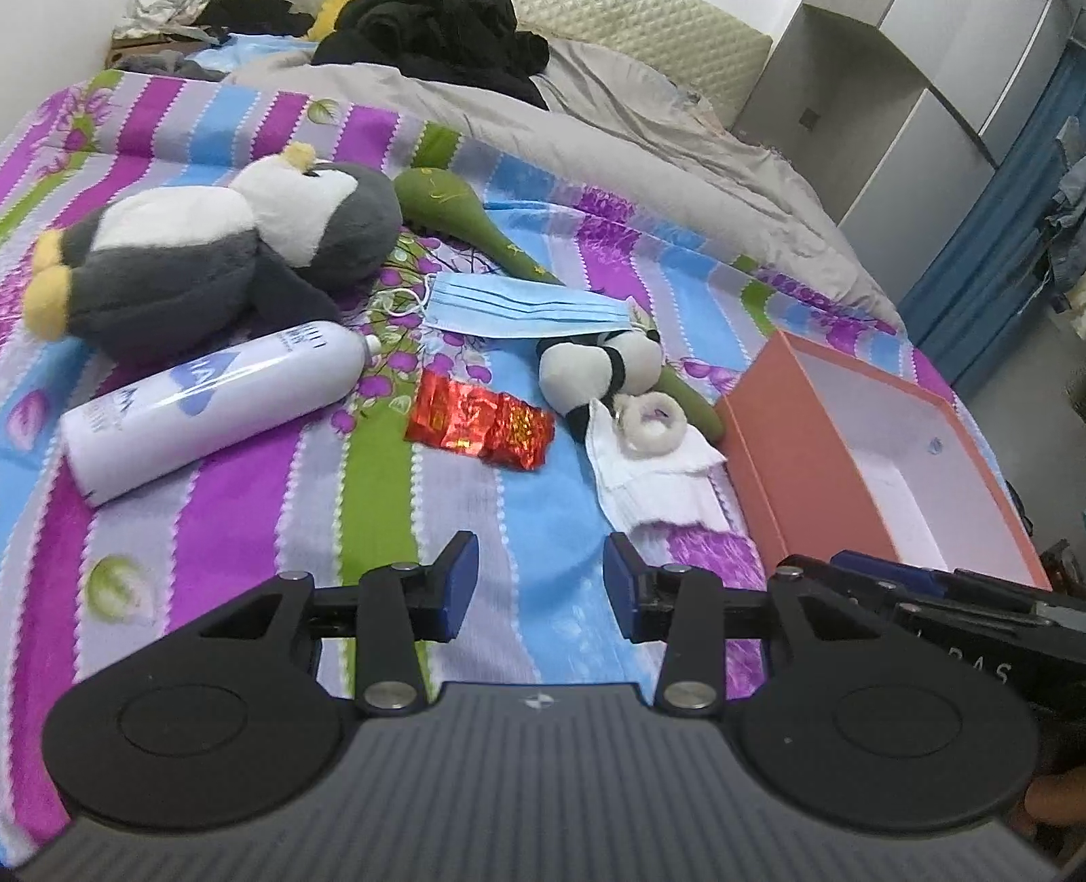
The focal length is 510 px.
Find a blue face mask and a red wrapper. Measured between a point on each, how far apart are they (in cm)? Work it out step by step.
Blue face mask: pixel (480, 304), depth ≈ 44.4 cm
Red wrapper: pixel (461, 418), depth ≈ 36.3 cm
Difference across the image ≈ 10.3 cm
Depth difference = 44.4 - 36.3 = 8.1 cm
Total distance = sqrt(difference across the image^2 + depth difference^2) = sqrt(10.3^2 + 8.1^2) = 13.1 cm
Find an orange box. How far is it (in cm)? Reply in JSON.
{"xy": [842, 454], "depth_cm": 31.7}
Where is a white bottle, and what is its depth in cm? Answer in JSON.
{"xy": [153, 427], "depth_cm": 22.9}
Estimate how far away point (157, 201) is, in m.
0.258
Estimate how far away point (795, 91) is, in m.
1.639
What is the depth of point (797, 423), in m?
0.367
